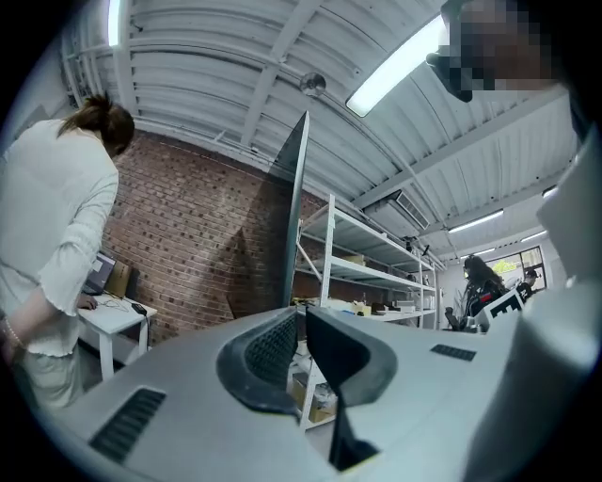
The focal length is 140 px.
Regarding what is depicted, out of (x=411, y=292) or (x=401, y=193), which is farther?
(x=411, y=292)

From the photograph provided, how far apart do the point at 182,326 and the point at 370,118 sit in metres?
2.655

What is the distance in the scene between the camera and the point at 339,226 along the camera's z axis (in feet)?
4.376

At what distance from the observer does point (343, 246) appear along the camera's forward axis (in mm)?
1832

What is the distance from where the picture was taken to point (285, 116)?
1.282 metres

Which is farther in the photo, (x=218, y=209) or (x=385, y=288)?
(x=385, y=288)

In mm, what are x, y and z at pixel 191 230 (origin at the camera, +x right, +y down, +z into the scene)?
(-1021, -86, 1122)

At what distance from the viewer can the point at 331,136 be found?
145.0 cm

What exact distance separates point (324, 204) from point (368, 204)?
2.502 feet

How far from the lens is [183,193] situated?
114.6 cm

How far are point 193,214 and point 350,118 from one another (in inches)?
73.96

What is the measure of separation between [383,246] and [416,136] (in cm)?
137.2

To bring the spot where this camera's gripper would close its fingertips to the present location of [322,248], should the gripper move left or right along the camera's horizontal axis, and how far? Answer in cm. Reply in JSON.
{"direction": "right", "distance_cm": 24.8}

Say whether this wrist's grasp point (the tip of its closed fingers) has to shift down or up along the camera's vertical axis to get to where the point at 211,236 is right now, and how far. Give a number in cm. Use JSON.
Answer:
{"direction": "up", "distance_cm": 7.8}

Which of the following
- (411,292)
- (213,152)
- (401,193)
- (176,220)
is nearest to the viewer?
(176,220)

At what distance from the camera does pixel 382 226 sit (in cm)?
246.3

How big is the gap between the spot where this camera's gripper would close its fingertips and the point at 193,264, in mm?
1365

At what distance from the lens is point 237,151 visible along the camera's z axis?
1366 millimetres

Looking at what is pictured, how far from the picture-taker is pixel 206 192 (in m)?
1.265

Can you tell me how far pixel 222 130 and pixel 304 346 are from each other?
2620 mm

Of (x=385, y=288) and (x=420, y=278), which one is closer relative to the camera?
(x=420, y=278)

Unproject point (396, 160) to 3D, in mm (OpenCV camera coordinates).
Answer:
(1244, -1036, 1517)

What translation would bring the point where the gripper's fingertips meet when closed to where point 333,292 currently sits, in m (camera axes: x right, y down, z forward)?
(0.383, 0.598, 1.550)

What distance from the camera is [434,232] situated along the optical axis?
95.81 inches

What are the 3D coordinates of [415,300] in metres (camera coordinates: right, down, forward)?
(2.359, 1.277, 2.347)

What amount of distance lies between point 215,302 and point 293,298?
2.325ft

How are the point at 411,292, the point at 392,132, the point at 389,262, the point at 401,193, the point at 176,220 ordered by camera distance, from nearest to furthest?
the point at 176,220
the point at 392,132
the point at 401,193
the point at 389,262
the point at 411,292
